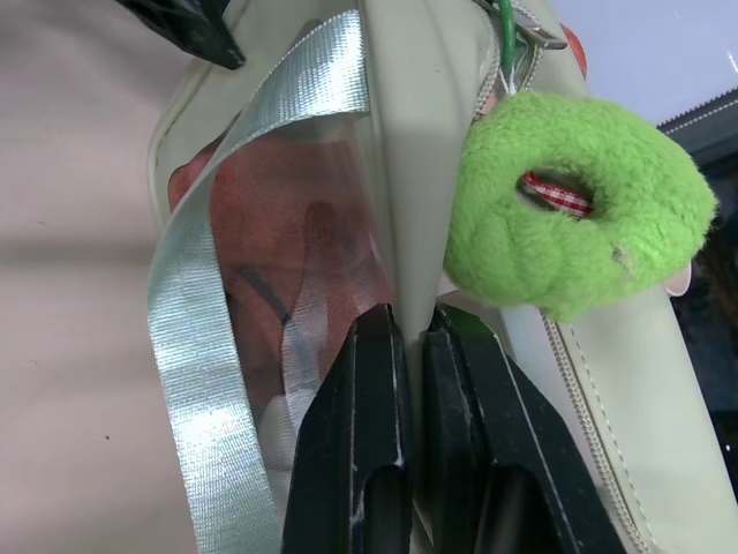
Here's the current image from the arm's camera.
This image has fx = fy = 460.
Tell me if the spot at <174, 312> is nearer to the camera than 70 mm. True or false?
false
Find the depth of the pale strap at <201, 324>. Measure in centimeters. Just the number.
12.1
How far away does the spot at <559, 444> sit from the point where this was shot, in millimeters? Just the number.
60
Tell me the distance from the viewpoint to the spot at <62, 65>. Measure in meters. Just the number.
0.202
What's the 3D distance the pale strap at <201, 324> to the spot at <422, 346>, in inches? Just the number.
2.7
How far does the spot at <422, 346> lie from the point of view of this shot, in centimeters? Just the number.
7.7
